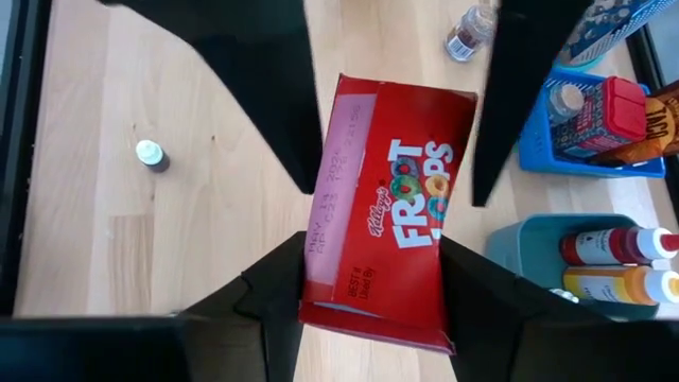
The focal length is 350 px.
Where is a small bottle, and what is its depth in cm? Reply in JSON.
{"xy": [640, 285], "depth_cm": 30.6}
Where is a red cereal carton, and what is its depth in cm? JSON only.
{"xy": [399, 131], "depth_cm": 9.4}
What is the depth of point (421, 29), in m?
0.417
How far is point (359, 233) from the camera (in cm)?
8.6
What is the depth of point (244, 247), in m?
0.314
